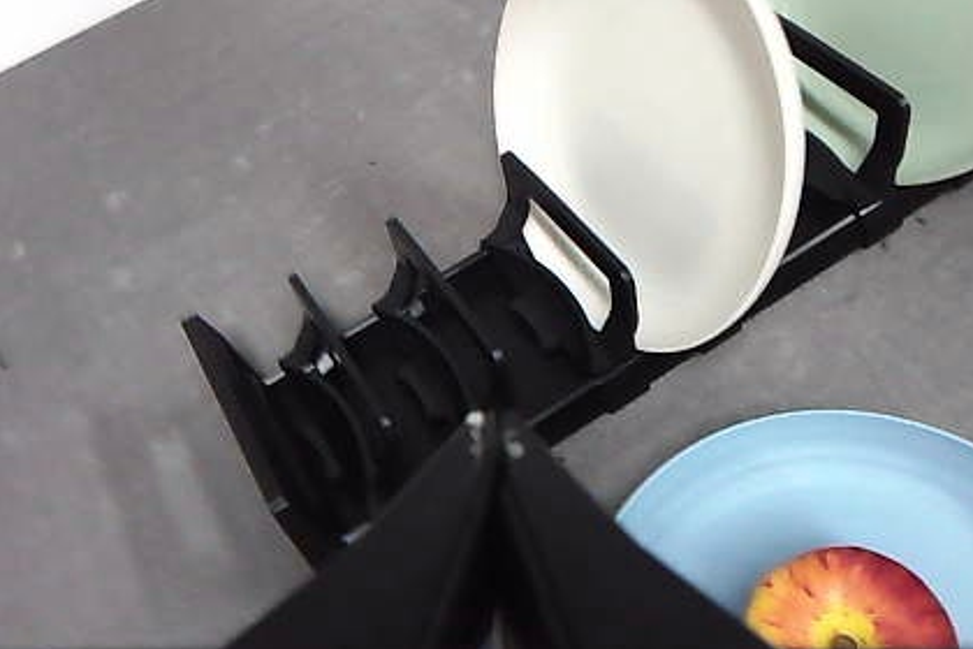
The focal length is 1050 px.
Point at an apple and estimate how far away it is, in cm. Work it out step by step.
Pixel: (839, 596)
Edge pixels: (751, 599), (937, 599)
Size in pixels = 937 - 751 = 186 px
Real size ≈ 6.4 cm
Depth = focal length · real size / size in pixels = 1050 · 6.4 / 186 = 36.1 cm
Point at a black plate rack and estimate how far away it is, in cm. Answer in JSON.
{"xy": [480, 334], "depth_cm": 50.6}
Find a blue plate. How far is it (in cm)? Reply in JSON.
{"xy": [772, 490], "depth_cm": 44.6}
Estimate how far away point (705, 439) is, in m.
0.464
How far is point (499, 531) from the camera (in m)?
0.112
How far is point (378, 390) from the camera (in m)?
0.519
